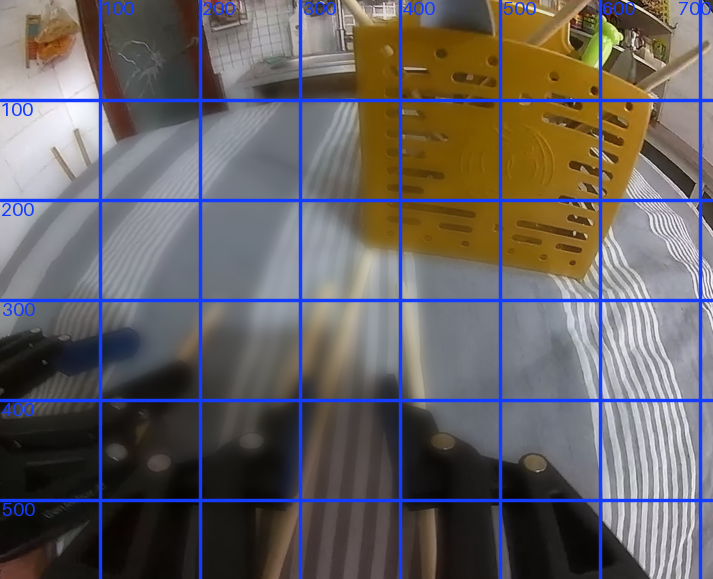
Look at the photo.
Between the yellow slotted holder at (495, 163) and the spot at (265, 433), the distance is 147 mm.
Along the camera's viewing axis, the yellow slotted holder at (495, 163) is 130 mm out.
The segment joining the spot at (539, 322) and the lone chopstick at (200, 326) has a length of 181 mm.
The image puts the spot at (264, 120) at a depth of 350 mm.
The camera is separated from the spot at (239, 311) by 158 mm.
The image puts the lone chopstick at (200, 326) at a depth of 150 mm.
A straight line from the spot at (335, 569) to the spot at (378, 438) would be 58 mm long.
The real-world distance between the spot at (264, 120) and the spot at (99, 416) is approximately 384 mm.
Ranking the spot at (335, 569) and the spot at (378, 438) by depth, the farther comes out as the spot at (378, 438).
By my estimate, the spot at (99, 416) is 73 mm from the camera.
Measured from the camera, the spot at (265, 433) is 79 mm away.
